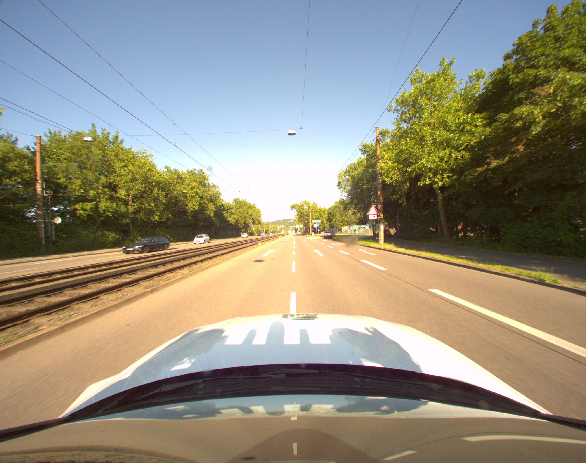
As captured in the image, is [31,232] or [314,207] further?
[314,207]

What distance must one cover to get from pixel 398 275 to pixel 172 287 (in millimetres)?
7006

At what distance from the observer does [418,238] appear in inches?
977

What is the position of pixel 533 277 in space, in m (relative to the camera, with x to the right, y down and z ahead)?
(6.81, 1.34, 6.31)

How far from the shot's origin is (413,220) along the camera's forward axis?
25.9m

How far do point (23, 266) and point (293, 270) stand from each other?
17661 mm

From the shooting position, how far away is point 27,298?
16.7 feet

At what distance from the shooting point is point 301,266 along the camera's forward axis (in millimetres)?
9637

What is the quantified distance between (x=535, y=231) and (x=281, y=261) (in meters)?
12.6

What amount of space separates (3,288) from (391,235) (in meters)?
37.7

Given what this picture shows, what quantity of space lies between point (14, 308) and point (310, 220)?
225 feet

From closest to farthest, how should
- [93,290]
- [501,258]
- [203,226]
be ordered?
[93,290], [501,258], [203,226]

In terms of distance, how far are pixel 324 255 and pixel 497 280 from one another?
859 centimetres

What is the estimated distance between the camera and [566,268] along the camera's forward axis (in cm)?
727

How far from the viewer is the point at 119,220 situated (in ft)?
102

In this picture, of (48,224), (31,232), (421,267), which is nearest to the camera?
(421,267)

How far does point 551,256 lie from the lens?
388 inches

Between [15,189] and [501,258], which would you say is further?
[15,189]

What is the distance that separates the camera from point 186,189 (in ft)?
147

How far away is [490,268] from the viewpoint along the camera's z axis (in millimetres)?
7806

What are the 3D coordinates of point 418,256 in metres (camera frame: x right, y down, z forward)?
(6.80, 1.46, 12.30)

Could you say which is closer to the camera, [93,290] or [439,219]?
[93,290]

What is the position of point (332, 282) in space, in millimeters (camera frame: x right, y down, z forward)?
(1050, 1556, 6576)
